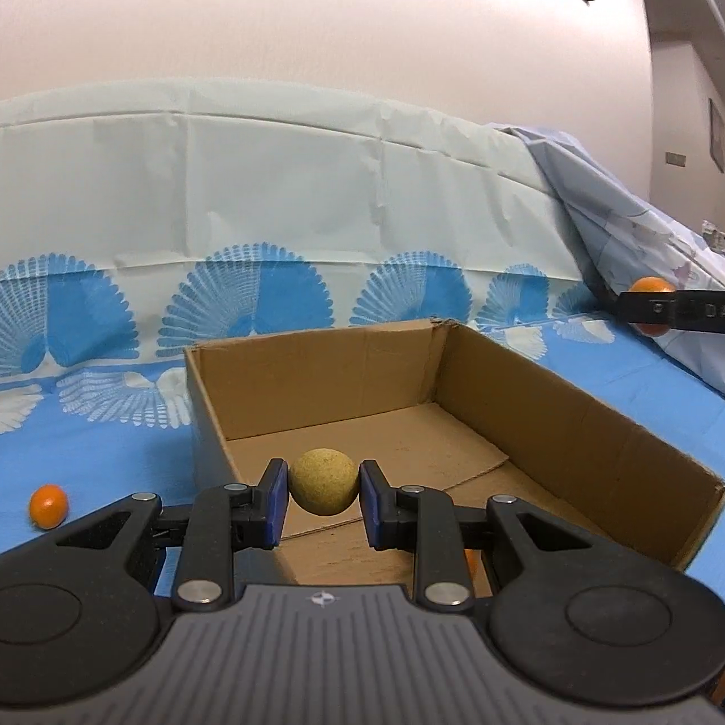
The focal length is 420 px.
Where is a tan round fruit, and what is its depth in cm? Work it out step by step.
Location: (324, 482)
Edge pixels: (324, 448), (324, 516)
Size in the image = 516 − 448 = 68 px
True size ≈ 2.4 cm
Distance = focal length × true size ÷ size in the image = 420 × 2.4 ÷ 68 = 14.8 cm
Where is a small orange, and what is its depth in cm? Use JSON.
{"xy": [50, 506], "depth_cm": 29.0}
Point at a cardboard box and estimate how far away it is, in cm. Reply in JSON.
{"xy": [581, 426], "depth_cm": 31.4}
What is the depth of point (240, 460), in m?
0.379
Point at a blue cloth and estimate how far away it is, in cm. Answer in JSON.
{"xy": [55, 443], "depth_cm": 39.5}
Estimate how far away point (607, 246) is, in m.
0.869
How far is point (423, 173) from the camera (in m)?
0.698
